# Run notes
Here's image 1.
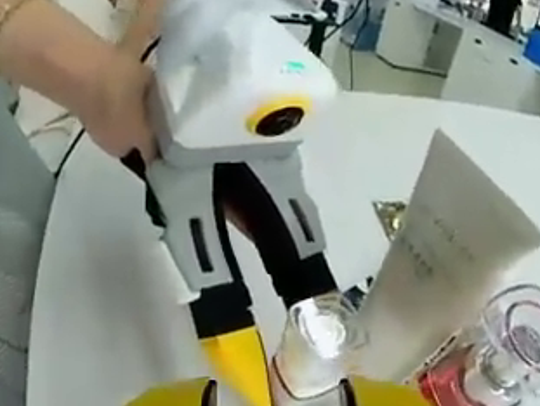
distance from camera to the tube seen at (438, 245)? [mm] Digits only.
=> 127
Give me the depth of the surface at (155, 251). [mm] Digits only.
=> 312
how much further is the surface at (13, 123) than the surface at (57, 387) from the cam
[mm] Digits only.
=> 115
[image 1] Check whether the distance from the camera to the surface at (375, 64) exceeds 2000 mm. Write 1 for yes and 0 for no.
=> 1
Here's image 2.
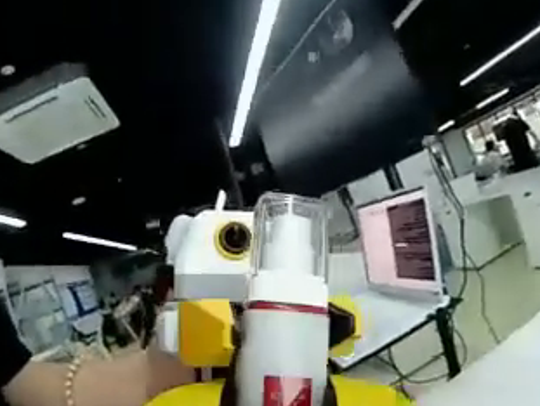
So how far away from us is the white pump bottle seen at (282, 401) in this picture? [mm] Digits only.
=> 91
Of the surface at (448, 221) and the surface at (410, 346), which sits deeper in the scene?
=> surface at (448, 221)
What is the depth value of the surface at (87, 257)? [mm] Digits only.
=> 5580
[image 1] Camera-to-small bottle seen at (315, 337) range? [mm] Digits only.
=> 134
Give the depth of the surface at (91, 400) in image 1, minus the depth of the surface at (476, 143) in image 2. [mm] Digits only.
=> -4788
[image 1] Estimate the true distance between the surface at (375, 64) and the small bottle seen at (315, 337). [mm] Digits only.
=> 3757
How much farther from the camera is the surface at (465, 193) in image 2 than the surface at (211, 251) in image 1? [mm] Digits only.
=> 3215
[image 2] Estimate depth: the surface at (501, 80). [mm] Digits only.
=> 4714
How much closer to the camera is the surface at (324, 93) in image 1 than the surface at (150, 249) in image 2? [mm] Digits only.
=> 5490
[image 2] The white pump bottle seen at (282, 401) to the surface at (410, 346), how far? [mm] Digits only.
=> 2378
